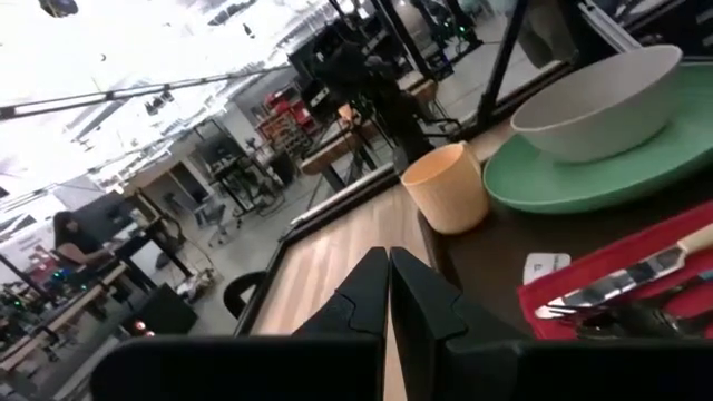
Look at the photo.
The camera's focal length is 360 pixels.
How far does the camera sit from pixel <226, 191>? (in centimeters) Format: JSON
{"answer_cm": 433.2}
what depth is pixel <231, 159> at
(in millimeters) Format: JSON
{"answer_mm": 4292}
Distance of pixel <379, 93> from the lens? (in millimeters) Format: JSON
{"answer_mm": 667}
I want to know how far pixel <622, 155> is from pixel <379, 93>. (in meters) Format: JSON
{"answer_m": 0.408}
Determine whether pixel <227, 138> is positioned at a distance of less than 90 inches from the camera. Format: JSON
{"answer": false}
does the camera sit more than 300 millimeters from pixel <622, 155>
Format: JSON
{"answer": true}
